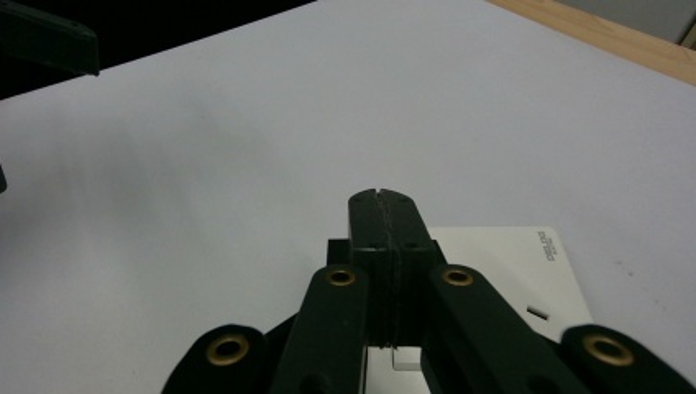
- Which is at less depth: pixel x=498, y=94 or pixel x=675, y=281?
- pixel x=675, y=281
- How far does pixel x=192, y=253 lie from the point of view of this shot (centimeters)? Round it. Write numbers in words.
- nineteen centimetres
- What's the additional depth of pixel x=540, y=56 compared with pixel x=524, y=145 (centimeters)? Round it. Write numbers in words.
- six centimetres
